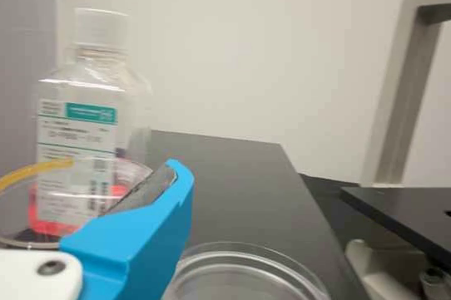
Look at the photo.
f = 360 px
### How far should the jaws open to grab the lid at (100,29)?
Around 3.5 cm across.

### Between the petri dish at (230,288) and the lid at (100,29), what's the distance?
Close to 19.2 cm.

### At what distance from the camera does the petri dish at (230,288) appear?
Approximately 22.8 cm.

